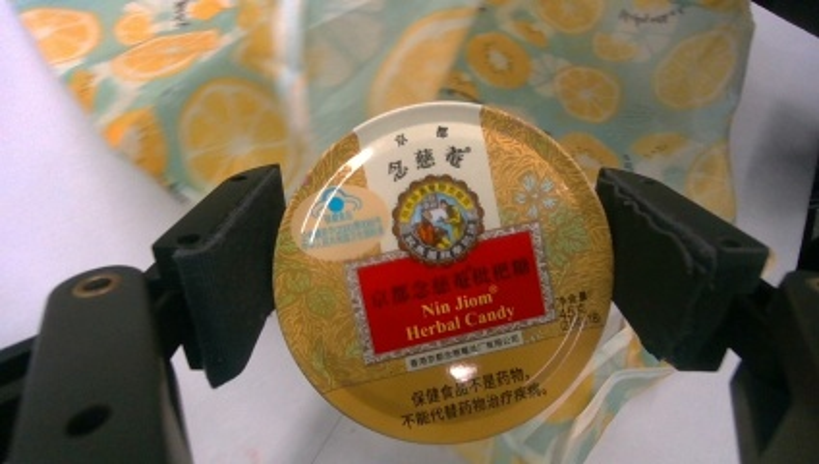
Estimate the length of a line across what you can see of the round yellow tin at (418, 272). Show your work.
Actual size ≈ 6.4 cm
Edge pixels: (275, 272), (611, 272)
Size in the image = 611 - 275 = 336 px
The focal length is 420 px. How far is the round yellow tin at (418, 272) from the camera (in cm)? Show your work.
Depth = focal length × actual size / size in the image = 420 × 6.4 / 336 = 8.0 cm
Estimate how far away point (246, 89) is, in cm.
16.5
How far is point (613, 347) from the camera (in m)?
0.226
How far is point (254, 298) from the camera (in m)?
0.083
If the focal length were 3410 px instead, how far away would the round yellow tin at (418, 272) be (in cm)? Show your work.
Depth = focal length × actual size / size in the image = 3410 × 6.4 / 336 = 65.0 cm
